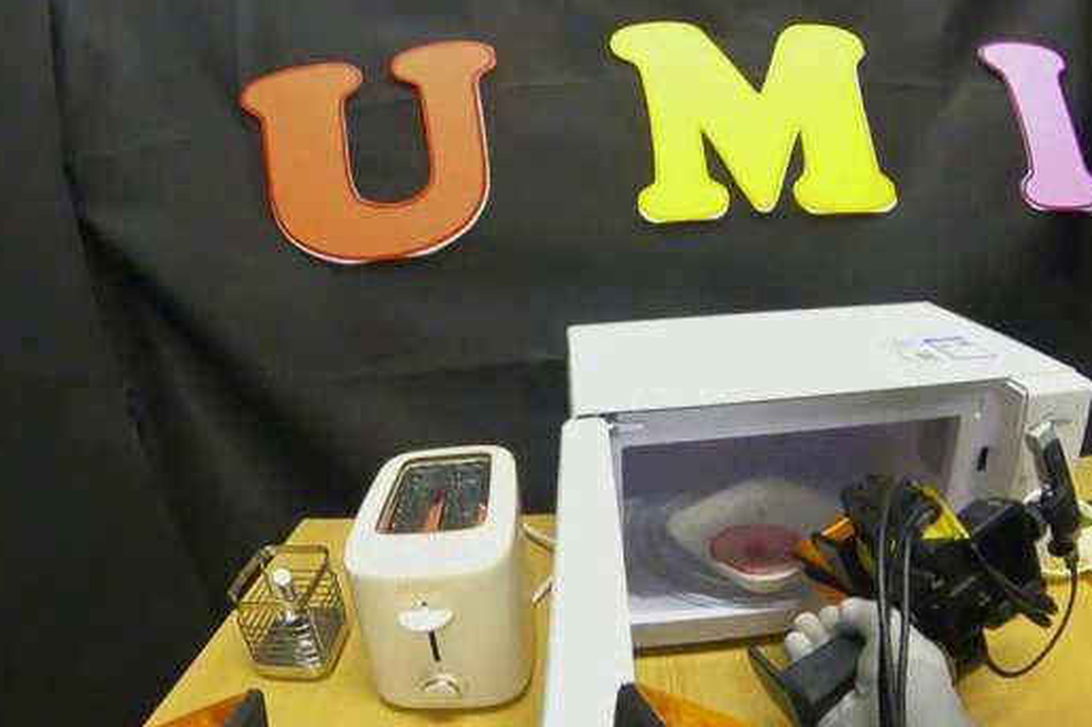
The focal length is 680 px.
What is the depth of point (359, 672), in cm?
51.4
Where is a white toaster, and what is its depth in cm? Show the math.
Location: (437, 566)
Edges: (350, 589), (523, 571)
Apparent span = √((523 − 350)² + (589 − 571)²) = 174 px
Actual span ≈ 11.3 cm
Distance = focal length × actual span / apparent span = 680 × 11.3 / 174 = 44.2 cm
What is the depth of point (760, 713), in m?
0.406
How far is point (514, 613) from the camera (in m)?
0.441
